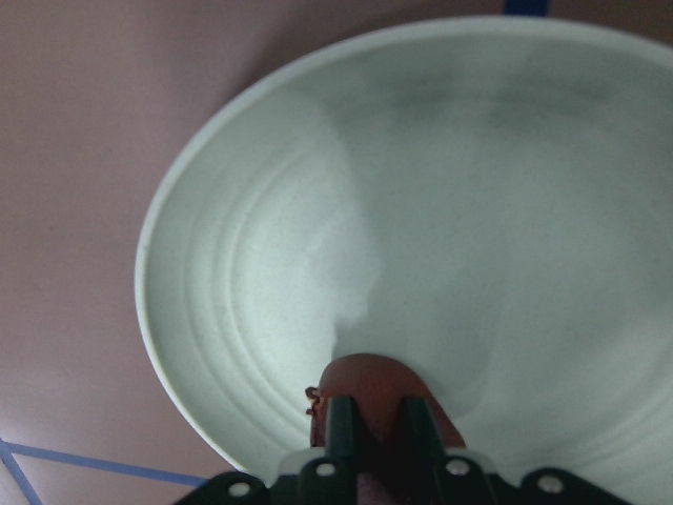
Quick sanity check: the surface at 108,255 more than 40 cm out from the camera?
no

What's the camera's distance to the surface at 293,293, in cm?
16.8 cm

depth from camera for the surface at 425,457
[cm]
12.2 cm

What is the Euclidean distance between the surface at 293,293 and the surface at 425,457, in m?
0.070 m

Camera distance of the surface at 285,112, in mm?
119 mm

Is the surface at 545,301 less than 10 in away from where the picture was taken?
yes

